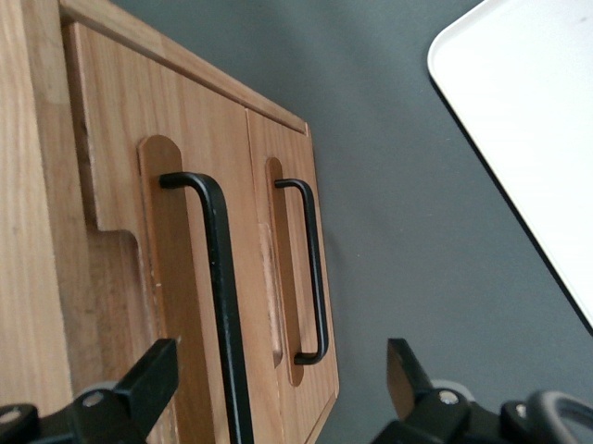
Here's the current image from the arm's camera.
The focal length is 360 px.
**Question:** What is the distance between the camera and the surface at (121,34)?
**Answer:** It's about 16.7 cm away.

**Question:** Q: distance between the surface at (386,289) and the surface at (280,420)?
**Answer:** ~19.5 cm

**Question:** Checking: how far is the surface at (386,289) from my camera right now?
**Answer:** Close to 41.9 cm.

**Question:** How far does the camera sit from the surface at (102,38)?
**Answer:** Roughly 15.5 cm.

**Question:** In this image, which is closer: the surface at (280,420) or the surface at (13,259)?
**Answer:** The surface at (13,259) is in front.

